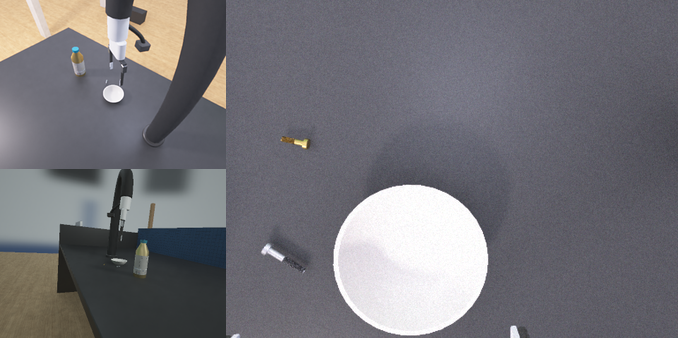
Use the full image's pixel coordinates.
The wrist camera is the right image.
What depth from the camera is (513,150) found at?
0.283 meters

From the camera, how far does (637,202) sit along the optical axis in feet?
0.950

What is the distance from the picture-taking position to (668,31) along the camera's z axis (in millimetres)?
281

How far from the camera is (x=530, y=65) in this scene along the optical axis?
0.279 meters

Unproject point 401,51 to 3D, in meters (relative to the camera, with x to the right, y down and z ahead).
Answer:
(-0.035, -0.081, 0.276)

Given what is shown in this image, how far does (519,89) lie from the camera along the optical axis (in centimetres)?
28.0

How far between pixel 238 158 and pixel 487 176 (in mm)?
174

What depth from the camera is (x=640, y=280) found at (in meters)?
0.294

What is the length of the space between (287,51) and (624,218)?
0.266 m

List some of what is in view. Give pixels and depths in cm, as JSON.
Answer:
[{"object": "bolt", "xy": [282, 257], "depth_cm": 27.6}, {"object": "bowl", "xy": [411, 259], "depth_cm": 28.3}]

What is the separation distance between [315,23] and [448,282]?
202 millimetres

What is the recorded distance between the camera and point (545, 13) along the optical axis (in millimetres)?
277

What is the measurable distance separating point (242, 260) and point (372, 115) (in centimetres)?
13.8

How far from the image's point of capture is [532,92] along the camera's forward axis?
0.921 feet

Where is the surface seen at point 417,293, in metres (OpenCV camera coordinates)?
(-0.025, 0.089, 0.283)
